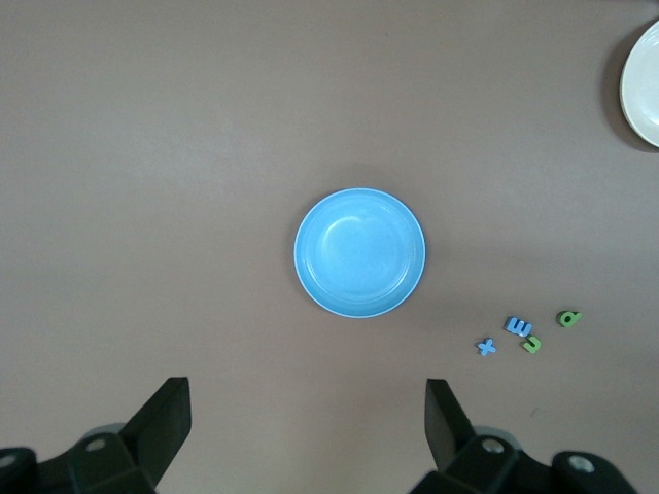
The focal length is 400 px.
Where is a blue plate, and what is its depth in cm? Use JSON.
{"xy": [360, 246], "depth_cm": 62.6}
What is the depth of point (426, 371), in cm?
66.1
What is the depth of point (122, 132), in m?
0.607
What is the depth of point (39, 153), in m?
0.610
